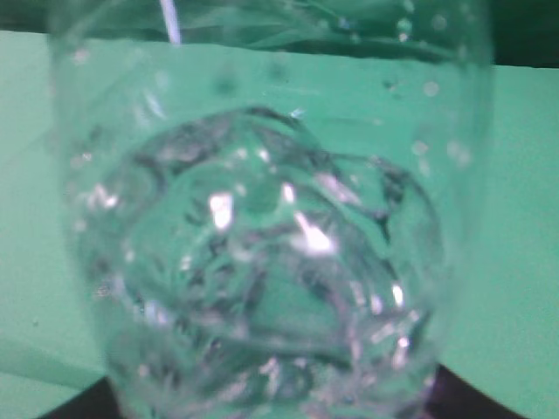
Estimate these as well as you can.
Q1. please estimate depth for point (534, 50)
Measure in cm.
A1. 40

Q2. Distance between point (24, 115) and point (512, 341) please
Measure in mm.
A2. 346

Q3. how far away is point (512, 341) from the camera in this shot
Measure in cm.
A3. 16

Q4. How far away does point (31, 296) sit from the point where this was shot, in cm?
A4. 19

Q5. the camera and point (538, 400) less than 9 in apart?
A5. yes

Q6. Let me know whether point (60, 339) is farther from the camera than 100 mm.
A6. yes

